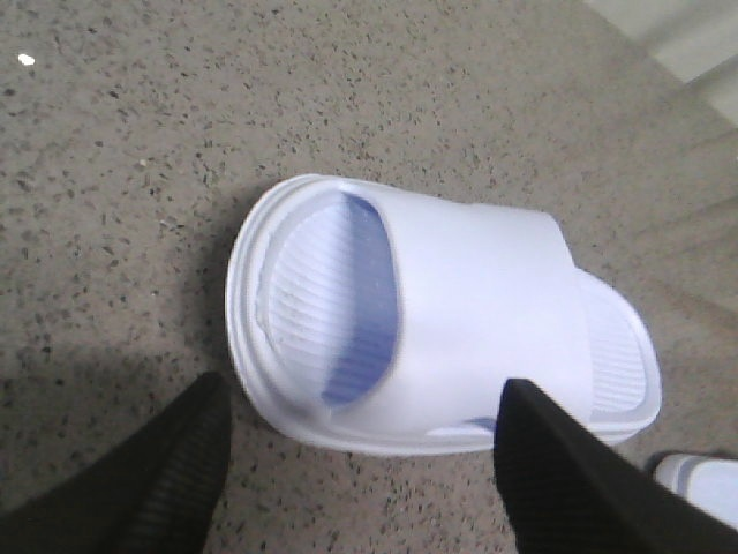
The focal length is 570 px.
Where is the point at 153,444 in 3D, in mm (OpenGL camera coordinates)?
(-31, -28, -83)

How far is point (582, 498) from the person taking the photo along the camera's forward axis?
79mm

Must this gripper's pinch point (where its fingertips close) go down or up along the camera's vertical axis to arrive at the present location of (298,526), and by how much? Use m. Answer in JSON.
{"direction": "down", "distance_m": 0.052}

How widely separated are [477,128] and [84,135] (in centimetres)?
20.6

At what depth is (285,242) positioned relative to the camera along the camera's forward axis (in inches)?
7.09

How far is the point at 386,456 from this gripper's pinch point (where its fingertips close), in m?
0.100

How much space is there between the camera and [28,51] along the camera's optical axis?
0.575ft

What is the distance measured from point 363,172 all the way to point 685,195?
1.155ft

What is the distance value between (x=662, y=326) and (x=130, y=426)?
0.338m

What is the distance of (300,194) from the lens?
18.5 centimetres

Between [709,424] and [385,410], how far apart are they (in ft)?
1.002

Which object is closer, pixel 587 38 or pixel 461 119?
pixel 461 119

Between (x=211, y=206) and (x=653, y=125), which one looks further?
(x=653, y=125)

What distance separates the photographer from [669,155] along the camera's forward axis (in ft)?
1.597

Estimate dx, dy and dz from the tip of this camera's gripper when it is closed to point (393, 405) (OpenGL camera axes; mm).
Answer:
(8, -12, -54)

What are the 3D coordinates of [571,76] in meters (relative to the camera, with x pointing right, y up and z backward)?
(0.146, 0.129, -0.415)

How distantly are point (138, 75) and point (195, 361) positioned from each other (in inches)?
3.92

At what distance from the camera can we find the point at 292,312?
0.173 metres

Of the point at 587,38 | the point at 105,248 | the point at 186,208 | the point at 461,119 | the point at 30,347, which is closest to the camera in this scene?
the point at 30,347

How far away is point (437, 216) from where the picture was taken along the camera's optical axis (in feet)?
0.668

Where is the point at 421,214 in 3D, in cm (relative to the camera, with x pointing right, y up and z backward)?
(1.8, 1.4, -20.0)

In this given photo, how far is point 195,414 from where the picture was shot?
0.301 ft

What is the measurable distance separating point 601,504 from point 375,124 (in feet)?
0.701

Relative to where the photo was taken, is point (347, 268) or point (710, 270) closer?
point (347, 268)

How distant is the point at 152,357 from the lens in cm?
16.7

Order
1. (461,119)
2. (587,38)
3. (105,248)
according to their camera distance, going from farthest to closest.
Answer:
(587,38) → (461,119) → (105,248)

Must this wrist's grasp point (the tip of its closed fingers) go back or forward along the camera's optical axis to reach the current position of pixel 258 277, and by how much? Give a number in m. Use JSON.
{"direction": "forward", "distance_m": 0.047}
